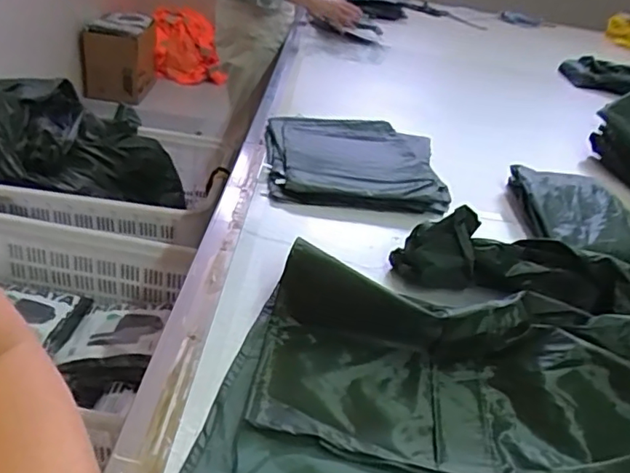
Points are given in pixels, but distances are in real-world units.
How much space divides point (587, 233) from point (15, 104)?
60.93 inches

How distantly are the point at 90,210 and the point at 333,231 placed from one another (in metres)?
0.98

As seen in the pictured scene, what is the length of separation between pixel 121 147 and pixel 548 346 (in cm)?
159.3

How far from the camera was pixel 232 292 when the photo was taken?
69.7cm

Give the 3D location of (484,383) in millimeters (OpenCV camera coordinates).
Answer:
(189, 163, 627)

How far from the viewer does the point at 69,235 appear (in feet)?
4.84

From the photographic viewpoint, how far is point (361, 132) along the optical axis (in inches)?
46.00

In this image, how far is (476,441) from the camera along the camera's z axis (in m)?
0.56

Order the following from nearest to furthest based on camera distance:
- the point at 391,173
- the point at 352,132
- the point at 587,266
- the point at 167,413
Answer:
the point at 167,413 → the point at 587,266 → the point at 391,173 → the point at 352,132

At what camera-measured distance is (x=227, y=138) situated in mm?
2157

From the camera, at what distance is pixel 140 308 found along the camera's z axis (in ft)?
4.79

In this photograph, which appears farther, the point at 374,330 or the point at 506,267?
the point at 506,267

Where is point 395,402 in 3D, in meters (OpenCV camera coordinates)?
(0.083, 0.172, 0.583)

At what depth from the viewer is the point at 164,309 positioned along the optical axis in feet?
4.81

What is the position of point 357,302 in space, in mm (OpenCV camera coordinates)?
(48, 75, 643)

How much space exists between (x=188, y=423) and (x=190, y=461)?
1.71 inches

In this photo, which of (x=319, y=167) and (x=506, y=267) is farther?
(x=319, y=167)

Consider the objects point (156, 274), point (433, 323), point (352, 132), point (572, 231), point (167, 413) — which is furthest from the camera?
point (156, 274)

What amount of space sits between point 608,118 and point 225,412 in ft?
3.80

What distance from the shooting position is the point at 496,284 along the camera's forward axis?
2.439ft

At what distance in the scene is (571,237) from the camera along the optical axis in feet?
2.93

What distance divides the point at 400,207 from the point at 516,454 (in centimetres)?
47.3

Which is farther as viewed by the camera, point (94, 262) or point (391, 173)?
point (94, 262)
